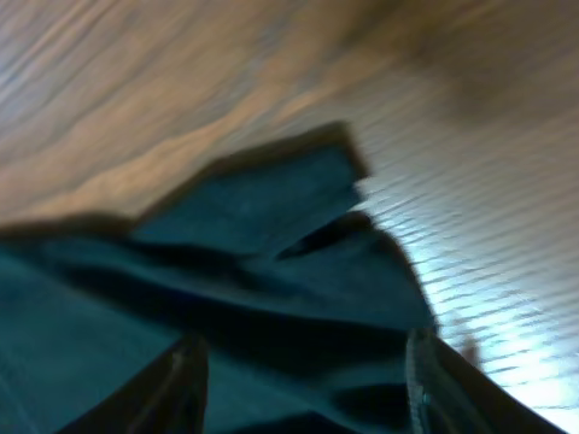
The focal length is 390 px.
The z-distance from the camera to the spot at (561, 24) is 12.3cm.
Looking through the camera, the spot at (456, 415) is about 6.5cm away.
The spot at (270, 256) is at a depth of 17.4cm.
The photo places the spot at (420, 398) at a depth of 8.3cm.
